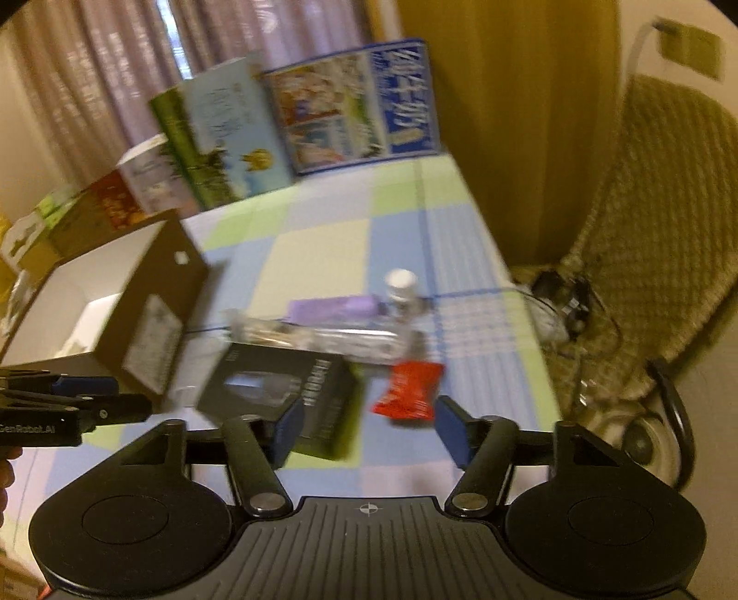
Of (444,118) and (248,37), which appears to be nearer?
(444,118)

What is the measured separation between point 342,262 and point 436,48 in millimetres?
473

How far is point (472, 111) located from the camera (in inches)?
23.53

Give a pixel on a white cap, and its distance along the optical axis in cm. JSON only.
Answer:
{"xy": [401, 296], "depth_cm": 32.8}

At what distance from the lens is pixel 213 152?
53.0cm

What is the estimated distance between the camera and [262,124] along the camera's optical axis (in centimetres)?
50.6

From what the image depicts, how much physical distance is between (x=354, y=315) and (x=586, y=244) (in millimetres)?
679

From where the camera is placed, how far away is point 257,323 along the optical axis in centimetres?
32.7

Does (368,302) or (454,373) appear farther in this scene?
(368,302)

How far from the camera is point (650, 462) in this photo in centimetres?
27.4

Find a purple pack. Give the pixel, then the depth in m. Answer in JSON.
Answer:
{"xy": [332, 307], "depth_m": 0.352}

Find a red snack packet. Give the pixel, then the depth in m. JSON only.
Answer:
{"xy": [408, 390], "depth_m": 0.263}

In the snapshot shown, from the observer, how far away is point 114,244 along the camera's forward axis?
427 millimetres

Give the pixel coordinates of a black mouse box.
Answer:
(282, 393)

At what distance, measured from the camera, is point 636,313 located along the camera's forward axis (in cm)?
57.4

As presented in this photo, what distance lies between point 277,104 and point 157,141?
0.248 metres

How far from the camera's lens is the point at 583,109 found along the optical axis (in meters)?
0.565

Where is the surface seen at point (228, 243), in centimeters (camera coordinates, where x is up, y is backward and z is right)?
(12.3, -52.3, -23.2)

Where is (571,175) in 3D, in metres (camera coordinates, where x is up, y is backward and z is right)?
(0.356, -0.699, 0.503)

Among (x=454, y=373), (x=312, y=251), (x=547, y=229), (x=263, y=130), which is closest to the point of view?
(x=454, y=373)

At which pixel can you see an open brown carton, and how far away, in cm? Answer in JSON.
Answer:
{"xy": [152, 286], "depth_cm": 34.2}

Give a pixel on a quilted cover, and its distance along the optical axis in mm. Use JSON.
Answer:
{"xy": [655, 231], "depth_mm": 474}

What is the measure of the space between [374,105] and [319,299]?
1.242ft
